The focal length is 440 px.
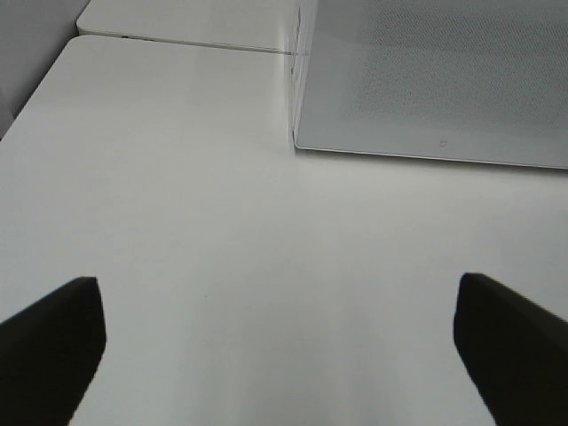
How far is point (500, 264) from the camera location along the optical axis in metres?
0.42

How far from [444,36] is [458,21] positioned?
0.052ft

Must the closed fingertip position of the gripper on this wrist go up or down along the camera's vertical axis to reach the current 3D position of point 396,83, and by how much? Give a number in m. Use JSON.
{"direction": "up", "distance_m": 0.138}

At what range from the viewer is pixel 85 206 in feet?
1.44

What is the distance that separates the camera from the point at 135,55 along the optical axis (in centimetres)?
63.1

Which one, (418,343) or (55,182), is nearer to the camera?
(418,343)

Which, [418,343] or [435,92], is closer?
[418,343]

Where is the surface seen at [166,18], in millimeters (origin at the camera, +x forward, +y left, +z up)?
(706, 186, 281)

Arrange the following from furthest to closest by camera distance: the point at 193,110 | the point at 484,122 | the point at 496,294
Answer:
the point at 193,110 → the point at 484,122 → the point at 496,294

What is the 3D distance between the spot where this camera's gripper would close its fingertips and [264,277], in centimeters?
28.2

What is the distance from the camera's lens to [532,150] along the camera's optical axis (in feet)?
1.58

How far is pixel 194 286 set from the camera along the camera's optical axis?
0.39 meters

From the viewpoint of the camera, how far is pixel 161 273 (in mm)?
394

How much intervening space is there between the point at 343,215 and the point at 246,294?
0.441ft

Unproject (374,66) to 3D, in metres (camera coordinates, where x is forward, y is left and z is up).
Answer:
(0.410, -0.085, 0.119)

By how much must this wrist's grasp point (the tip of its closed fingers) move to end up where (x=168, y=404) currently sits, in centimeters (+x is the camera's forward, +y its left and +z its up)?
(20.1, 8.3, -12.2)

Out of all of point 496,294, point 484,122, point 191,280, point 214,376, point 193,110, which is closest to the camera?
point 496,294

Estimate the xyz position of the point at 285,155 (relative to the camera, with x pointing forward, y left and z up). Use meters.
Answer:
(0.510, -0.003, 0.044)

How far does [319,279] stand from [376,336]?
70 mm

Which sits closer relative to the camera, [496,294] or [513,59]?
[496,294]

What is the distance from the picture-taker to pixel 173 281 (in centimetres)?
38.9

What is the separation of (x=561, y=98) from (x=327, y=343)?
32.5cm

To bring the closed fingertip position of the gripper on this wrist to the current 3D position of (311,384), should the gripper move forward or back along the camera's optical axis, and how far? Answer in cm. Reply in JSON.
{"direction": "forward", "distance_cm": 21.7}

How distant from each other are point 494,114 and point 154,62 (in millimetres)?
445

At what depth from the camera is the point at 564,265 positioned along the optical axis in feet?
1.40

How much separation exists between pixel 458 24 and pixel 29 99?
1.617 ft

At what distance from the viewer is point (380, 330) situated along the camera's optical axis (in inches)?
14.54
